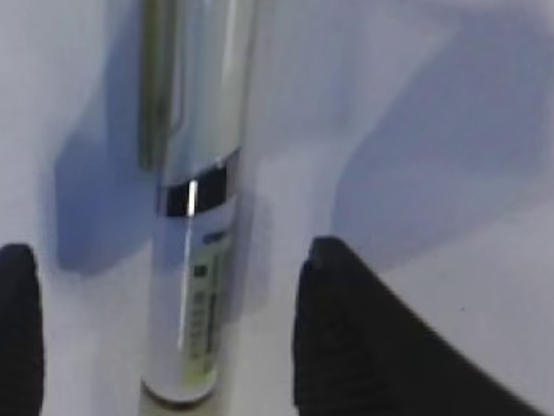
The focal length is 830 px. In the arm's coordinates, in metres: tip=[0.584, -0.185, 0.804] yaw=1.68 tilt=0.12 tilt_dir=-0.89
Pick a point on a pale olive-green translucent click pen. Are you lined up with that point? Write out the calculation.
Pale olive-green translucent click pen: at (201, 142)
Spot straight below the gripper: (162, 265)
Offset right in the image ≈ 0.005 m
Offset up in the image ≈ 0.020 m
Image right, in the arm's axes = (cos(yaw), sin(yaw)) = (cos(1.68), sin(1.68)) = (-0.109, 0.994)
Image up, in the arm's axes = (-sin(yaw), cos(yaw)) = (-0.994, -0.109)
Move = offset right × image right + offset up × image up = 0.005 × (-0.109, 0.994) + 0.020 × (-0.994, -0.109) = (-0.020, 0.003) m
Target = tip + move = (0.584, -0.185) + (-0.020, 0.003) = (0.564, -0.182) m
Length of the move = √((-0.020)² + 0.003²) = 0.02022 m
Lined up (within 0.02 m)? 0.02022 ≥ 0.02, so no
